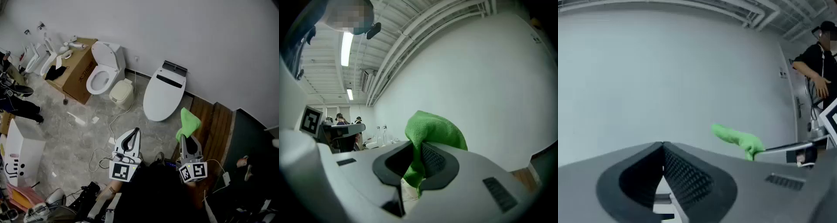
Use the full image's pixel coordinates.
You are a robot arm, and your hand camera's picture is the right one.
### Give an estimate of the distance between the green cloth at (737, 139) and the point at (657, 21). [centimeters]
142.6 centimeters

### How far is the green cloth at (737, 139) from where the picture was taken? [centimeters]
25.6 centimeters

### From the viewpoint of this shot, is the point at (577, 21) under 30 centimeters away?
no

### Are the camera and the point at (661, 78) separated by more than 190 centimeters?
no

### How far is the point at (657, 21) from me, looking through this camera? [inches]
40.5 inches

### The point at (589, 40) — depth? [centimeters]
71.3 centimeters

